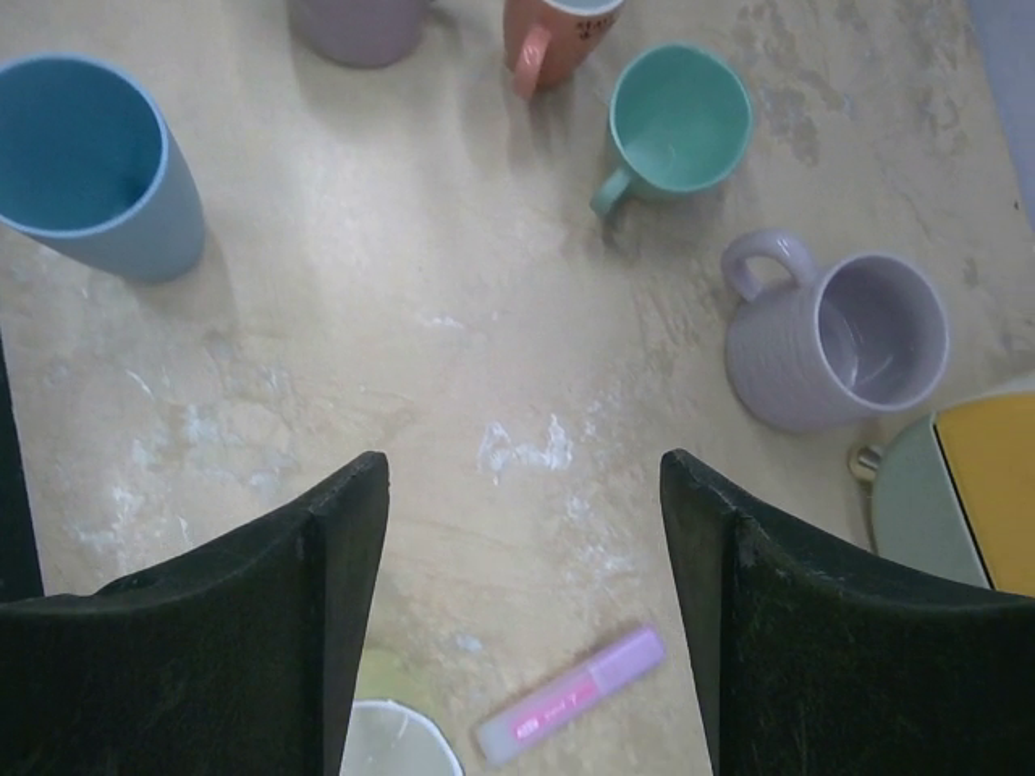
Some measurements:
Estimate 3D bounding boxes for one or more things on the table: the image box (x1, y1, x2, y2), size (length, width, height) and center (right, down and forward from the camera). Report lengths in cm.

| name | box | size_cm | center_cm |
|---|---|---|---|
| pink marker | [477, 626, 665, 766] | [11.6, 2.4, 1.7] | [3.0, 17.5, 36.3] |
| lavender mug | [721, 230, 949, 432] | [11.7, 9.8, 8.7] | [18.7, -3.7, 38.8] |
| green mug | [590, 44, 754, 217] | [11.2, 8.3, 6.1] | [9.1, -14.5, 39.7] |

